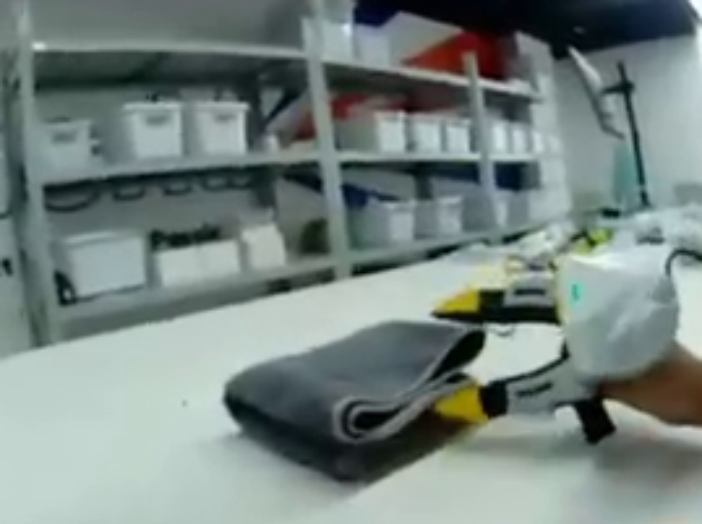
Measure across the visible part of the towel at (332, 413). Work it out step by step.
Actual size ~ 17.7 cm
Edge pixels: (258, 438), (464, 370)
Size in the image = sqrt((464 - 258)**2 + (438 - 370)**2) = 217 px
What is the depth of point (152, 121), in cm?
227.1
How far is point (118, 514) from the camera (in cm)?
35.7
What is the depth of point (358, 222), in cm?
345.7
